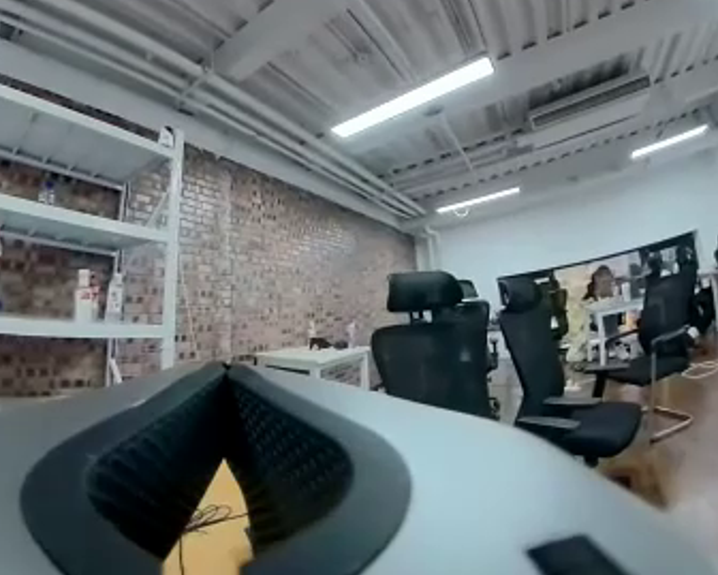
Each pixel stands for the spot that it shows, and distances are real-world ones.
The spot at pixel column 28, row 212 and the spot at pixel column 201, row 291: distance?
137 cm
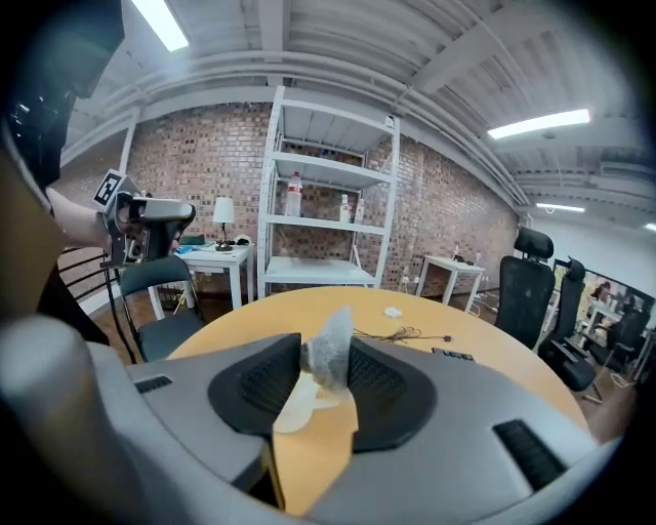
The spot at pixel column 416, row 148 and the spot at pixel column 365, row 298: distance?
217 cm
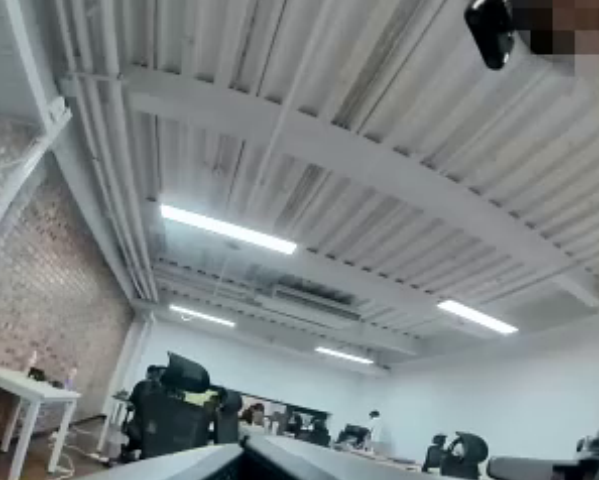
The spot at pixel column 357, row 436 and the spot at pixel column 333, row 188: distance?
356 cm
